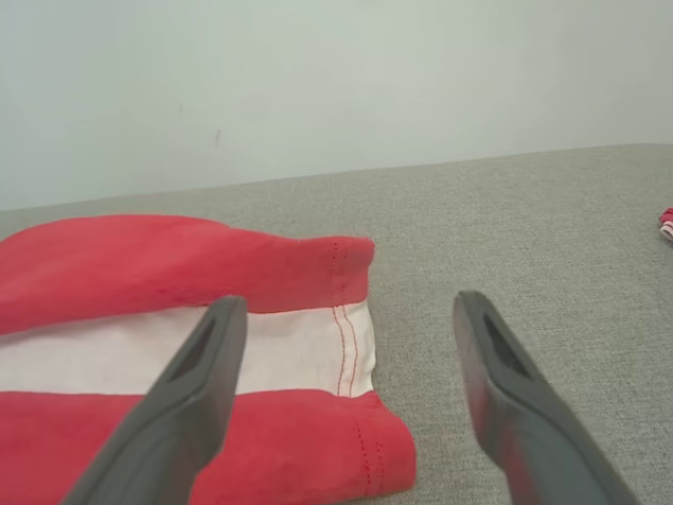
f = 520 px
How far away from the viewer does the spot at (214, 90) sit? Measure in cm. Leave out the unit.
60.6
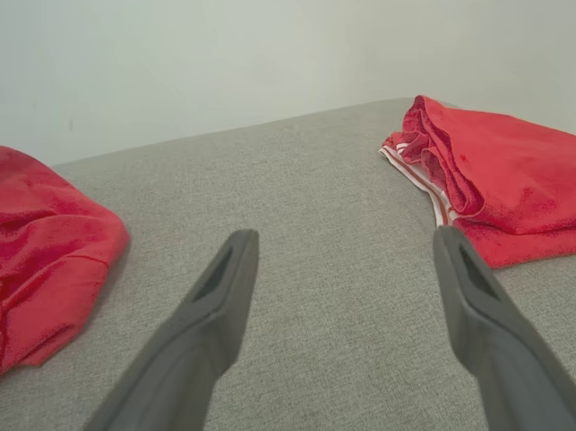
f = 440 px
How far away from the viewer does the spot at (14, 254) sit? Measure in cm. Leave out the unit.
28.2
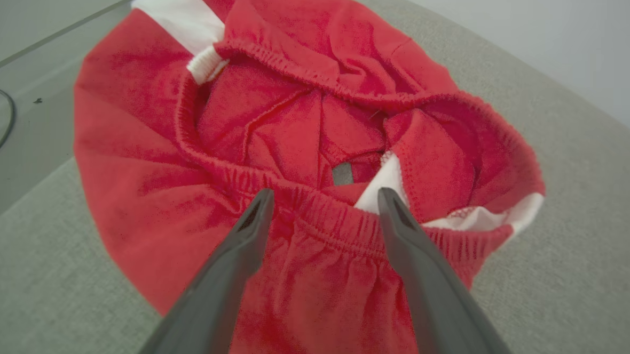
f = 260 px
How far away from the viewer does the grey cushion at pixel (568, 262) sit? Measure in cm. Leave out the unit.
13.8
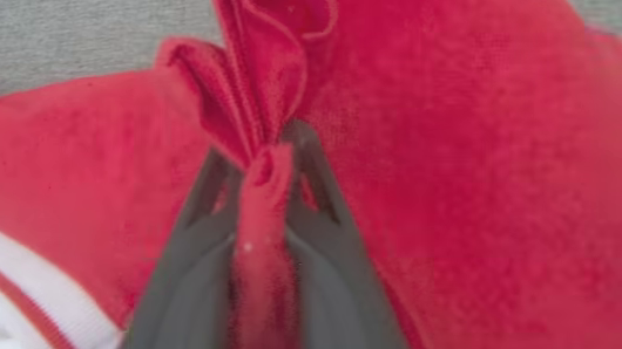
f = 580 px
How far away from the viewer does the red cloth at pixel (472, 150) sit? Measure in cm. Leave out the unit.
16.3
